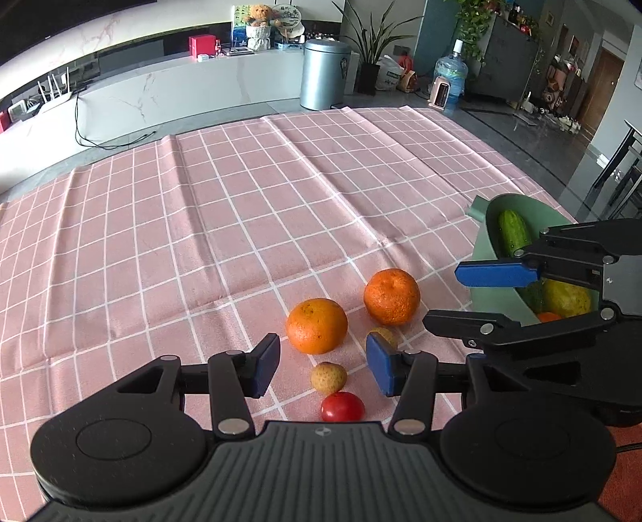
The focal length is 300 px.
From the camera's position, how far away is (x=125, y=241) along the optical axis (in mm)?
269

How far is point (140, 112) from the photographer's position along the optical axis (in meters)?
1.167

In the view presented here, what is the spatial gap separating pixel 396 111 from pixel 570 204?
5.195 ft

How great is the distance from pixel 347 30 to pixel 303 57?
0.524m

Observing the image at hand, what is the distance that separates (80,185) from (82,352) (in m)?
0.282

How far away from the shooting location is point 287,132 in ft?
1.457

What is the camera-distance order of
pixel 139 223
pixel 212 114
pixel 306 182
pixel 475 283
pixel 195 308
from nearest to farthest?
pixel 475 283 → pixel 195 308 → pixel 139 223 → pixel 306 182 → pixel 212 114

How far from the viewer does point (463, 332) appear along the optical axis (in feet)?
0.467

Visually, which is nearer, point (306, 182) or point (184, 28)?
point (306, 182)

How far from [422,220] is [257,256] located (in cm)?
19.6

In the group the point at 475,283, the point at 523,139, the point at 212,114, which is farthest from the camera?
the point at 523,139

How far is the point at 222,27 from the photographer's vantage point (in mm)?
1249

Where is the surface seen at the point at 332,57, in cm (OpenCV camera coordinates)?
(4.8, -107.3, 125.1)

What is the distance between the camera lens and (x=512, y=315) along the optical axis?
186mm

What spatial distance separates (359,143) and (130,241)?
1.178 ft

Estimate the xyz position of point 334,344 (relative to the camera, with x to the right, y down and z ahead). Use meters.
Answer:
(0.008, 0.053, 0.204)

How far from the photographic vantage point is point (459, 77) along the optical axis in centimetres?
185.0

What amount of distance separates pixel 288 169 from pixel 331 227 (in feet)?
0.394

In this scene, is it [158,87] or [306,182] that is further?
[158,87]

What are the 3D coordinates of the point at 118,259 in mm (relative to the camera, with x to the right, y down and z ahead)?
(-206, -9, 253)

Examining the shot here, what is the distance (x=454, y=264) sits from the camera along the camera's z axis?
30.2cm

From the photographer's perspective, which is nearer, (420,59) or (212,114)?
(212,114)

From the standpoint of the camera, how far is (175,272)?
253 mm
